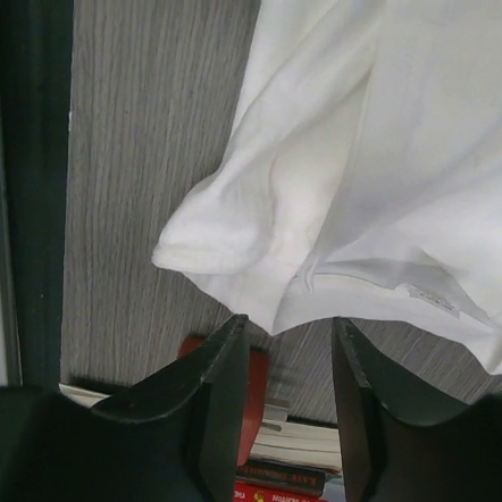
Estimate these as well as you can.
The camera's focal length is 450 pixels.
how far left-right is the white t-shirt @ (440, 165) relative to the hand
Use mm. 71 millimetres right
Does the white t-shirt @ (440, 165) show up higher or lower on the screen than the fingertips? higher
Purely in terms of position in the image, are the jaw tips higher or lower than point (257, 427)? higher
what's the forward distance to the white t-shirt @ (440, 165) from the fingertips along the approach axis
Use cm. 9.4 centimetres
